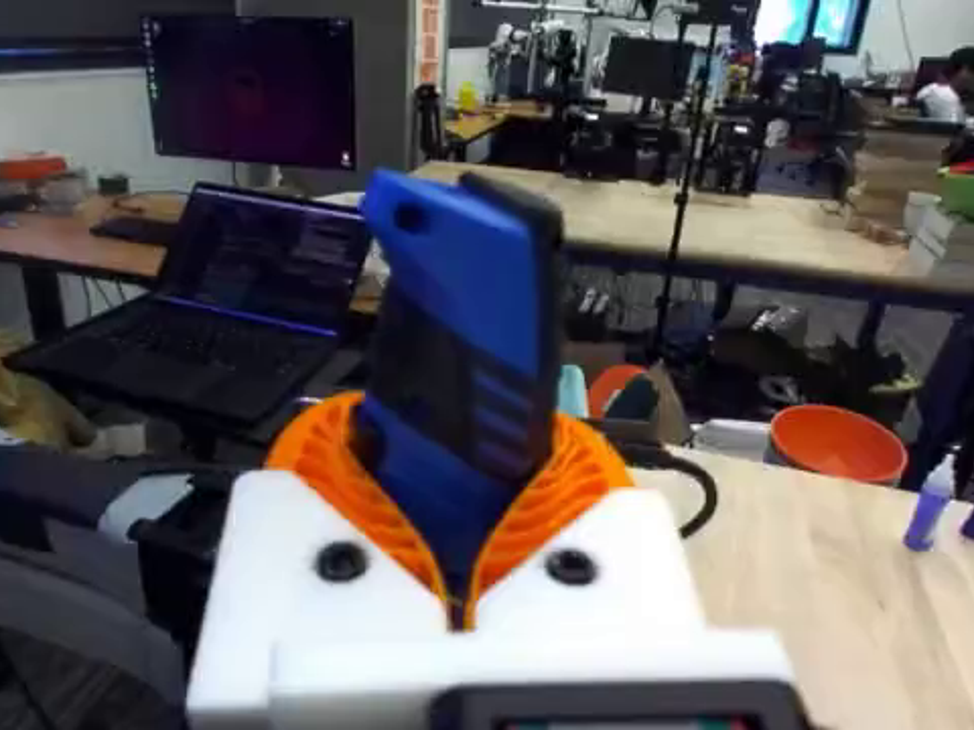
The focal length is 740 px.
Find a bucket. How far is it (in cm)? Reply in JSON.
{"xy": [828, 443], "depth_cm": 94.4}
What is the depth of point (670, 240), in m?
1.871
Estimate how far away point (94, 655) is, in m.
0.418
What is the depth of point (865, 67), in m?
5.027
